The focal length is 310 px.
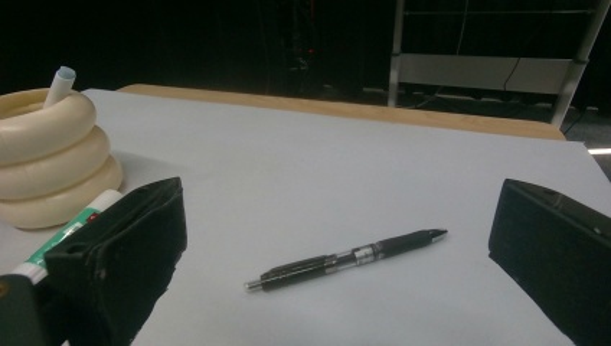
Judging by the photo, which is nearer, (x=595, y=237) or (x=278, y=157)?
(x=595, y=237)

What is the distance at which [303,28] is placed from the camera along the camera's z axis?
1849 millimetres

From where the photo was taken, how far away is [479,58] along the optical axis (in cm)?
144.3

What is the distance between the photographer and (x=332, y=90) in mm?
2043

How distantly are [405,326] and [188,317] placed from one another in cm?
13.2

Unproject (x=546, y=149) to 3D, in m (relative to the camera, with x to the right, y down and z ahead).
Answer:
(0.251, -0.025, 0.323)

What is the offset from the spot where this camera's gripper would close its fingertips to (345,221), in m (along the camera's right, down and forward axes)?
(0.024, 0.033, 0.144)

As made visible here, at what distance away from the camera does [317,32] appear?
73.82 inches

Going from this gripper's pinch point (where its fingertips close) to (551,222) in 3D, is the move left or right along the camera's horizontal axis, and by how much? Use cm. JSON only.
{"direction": "right", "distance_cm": 4.8}

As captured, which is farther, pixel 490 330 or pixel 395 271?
pixel 395 271

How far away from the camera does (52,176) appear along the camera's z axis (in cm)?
24.9

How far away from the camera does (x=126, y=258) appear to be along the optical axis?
61 mm

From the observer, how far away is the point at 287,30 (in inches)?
69.80

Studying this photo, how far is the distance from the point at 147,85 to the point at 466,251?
69.7cm

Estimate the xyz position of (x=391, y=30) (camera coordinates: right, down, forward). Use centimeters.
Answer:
(46.6, -76.7, 168.6)

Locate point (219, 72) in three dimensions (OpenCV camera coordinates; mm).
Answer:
(-431, -507, 1583)

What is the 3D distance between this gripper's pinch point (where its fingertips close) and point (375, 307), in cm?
11.5

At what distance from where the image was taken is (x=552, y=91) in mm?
1399

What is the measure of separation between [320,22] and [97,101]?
5.076 ft

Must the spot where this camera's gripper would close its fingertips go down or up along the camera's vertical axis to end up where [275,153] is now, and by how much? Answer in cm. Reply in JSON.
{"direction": "up", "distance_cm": 2.9}

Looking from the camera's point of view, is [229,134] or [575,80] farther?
[575,80]

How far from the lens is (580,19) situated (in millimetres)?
1456

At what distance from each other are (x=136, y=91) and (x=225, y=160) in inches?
16.96

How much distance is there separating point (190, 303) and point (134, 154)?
0.801 ft

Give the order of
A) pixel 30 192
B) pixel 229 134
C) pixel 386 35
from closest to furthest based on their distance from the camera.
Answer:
pixel 30 192 < pixel 229 134 < pixel 386 35

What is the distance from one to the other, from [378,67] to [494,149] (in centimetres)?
161.5

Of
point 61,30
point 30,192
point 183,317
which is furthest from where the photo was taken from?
point 61,30
